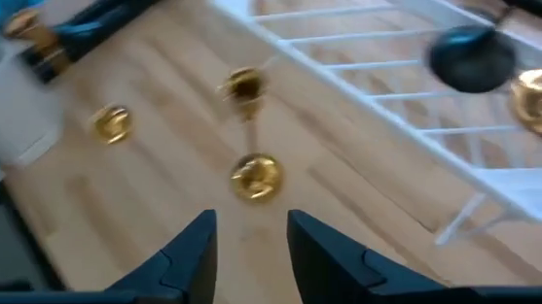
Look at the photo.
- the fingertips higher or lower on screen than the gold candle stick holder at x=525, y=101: Lower
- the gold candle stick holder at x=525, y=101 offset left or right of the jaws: Right 22 cm
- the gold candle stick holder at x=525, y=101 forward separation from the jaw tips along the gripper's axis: 15 cm
